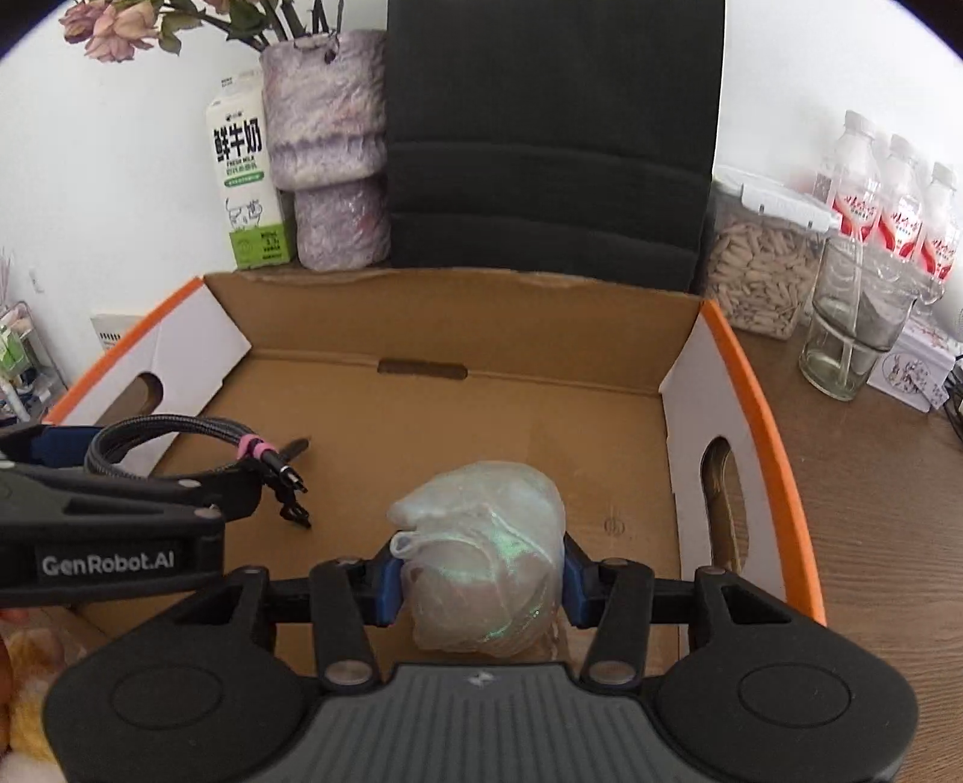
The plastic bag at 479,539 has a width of 4.2 cm.
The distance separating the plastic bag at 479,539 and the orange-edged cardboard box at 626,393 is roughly 17.9 cm.
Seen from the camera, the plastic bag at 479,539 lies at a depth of 11.4 cm.
